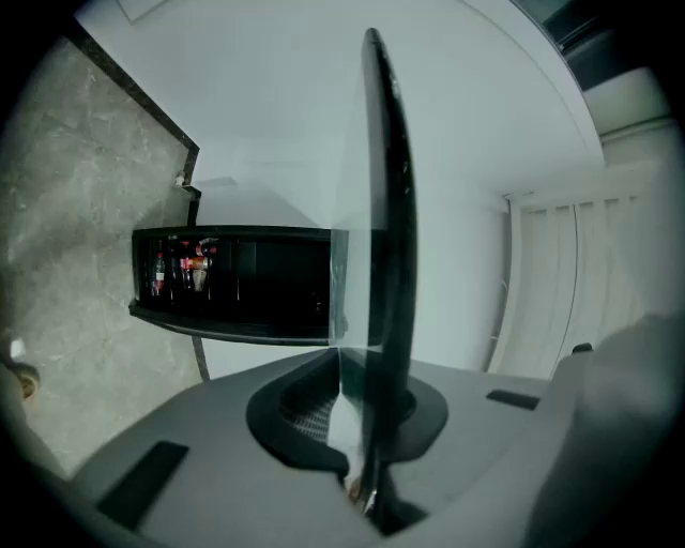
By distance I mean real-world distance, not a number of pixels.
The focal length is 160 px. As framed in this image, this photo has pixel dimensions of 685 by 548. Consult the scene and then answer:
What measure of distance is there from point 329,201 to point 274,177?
1.221 feet

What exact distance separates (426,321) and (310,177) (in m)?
1.283

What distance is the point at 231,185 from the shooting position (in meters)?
0.821

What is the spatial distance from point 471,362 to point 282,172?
7.724 feet

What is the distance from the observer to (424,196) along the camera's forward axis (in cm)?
95.7

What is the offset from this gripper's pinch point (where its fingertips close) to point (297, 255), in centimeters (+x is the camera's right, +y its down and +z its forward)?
(-24.8, -14.6, 71.4)

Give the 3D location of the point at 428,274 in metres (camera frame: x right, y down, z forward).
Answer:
(0.616, 0.012, 1.082)

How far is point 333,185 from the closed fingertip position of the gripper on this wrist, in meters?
0.993

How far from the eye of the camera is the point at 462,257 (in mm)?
1130

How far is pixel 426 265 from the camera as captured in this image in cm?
106.7

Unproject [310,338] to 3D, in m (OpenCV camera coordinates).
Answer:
(-0.115, 0.239, 0.554)

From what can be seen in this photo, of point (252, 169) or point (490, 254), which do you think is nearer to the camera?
point (252, 169)

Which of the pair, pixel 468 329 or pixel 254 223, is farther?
pixel 468 329

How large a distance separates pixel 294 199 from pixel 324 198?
180 mm

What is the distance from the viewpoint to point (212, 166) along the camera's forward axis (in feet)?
2.491

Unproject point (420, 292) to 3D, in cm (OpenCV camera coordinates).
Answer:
(55.2, 14.2, 108.7)

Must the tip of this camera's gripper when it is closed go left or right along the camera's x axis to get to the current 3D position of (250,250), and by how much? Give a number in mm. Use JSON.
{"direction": "left", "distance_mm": 495}

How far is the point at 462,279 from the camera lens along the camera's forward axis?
1157 mm

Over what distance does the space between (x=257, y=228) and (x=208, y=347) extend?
3.068 ft

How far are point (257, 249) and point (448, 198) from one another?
1.318m

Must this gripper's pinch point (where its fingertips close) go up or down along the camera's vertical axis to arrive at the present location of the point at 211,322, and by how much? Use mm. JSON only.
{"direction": "down", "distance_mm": 133}

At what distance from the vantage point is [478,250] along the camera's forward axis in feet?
3.804

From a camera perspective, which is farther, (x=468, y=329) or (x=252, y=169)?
(x=468, y=329)

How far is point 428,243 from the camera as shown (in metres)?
1.037

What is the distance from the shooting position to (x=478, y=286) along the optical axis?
3.918ft
